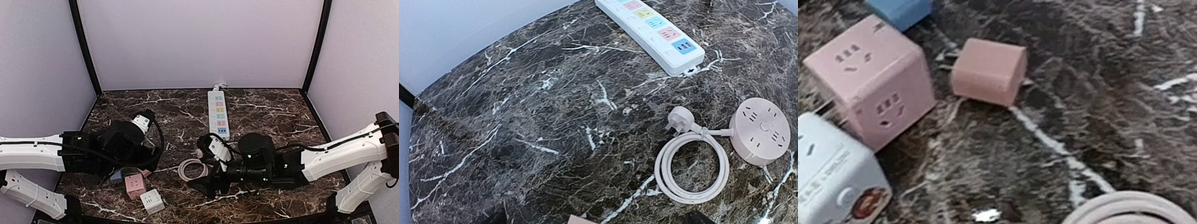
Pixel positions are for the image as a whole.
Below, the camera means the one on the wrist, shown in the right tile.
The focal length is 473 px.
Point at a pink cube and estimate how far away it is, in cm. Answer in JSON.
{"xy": [870, 79], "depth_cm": 28.3}
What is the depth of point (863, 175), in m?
0.253
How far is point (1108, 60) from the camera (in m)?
0.339
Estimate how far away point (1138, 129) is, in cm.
29.6
